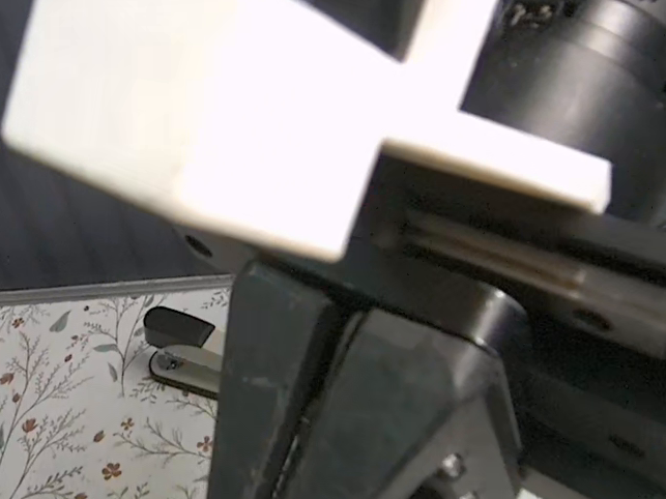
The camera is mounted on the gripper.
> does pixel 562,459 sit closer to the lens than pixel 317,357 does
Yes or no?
no
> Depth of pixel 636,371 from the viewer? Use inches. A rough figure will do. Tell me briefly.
Pixel 636,371 has a depth from the camera of 5 inches.
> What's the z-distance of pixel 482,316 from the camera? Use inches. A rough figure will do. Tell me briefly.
Seen from the camera, pixel 482,316 lies at a depth of 5 inches.
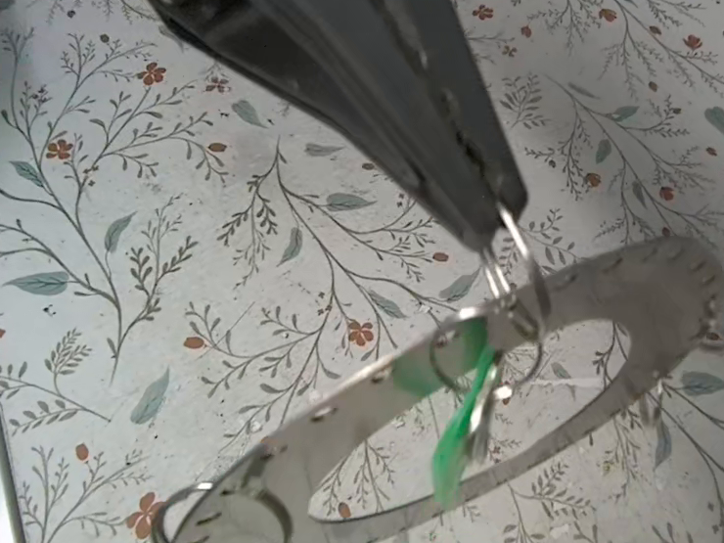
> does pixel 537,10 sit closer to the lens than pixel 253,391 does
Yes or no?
no
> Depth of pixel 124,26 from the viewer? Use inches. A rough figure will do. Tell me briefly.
Pixel 124,26 has a depth from the camera of 21 inches.
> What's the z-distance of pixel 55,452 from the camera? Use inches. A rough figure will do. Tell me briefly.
Seen from the camera, pixel 55,452 lies at a depth of 15 inches.
